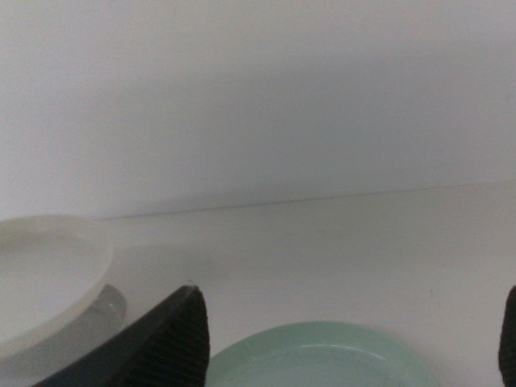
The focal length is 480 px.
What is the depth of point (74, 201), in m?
0.674
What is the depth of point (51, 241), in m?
0.475
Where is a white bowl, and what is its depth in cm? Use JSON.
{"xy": [39, 274], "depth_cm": 43.7}
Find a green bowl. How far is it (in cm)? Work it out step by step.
Pixel: (324, 360)
Edge pixels: (218, 354), (415, 354)
Apparent size = 415 - 218 = 197 px
Actual size ≈ 14.9 cm
Distance = focal length × actual size / apparent size = 480 × 14.9 / 197 = 36.3 cm
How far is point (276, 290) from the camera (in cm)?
47.6
